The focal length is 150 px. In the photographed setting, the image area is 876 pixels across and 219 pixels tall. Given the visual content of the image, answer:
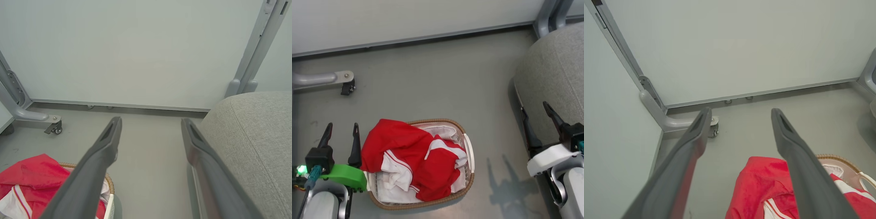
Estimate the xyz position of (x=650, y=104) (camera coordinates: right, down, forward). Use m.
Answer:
(-0.247, -0.017, 0.474)

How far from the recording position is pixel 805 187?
62mm

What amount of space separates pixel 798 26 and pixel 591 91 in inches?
23.42

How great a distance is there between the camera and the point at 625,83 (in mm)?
394

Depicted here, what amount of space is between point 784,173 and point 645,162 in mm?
379

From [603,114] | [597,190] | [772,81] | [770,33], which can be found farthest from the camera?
[772,81]

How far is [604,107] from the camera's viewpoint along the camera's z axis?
12.60 inches

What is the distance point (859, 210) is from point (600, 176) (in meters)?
0.474

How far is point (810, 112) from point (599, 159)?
2.355 ft

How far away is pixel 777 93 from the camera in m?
0.766

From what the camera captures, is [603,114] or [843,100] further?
[843,100]

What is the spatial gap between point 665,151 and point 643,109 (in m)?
0.214

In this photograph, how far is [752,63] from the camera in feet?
1.847

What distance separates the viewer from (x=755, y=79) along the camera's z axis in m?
0.616

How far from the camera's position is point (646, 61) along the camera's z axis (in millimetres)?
512

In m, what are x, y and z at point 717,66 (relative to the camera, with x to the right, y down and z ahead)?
(-0.047, -0.161, 0.557)

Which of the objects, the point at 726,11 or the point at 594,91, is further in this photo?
the point at 726,11

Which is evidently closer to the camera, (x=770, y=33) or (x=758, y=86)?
(x=770, y=33)

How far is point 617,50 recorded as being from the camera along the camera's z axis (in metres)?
0.372

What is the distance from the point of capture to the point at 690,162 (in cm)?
7.4

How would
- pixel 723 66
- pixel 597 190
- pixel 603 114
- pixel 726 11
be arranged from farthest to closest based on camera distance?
pixel 723 66, pixel 726 11, pixel 603 114, pixel 597 190

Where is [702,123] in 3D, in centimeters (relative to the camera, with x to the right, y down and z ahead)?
(-1.7, 0.8, 9.2)

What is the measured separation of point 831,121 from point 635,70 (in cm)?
78.2
